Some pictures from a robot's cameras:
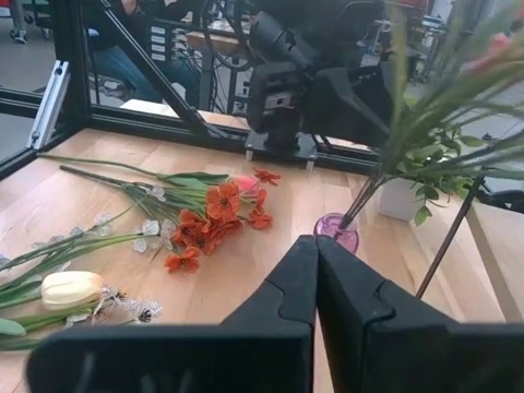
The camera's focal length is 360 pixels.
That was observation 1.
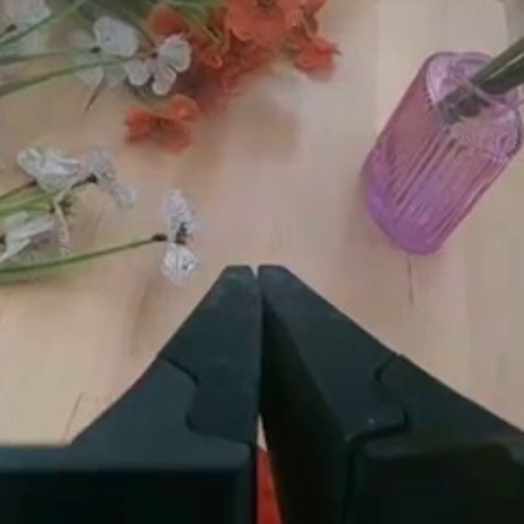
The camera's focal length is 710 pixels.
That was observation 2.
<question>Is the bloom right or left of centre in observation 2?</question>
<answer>left</answer>
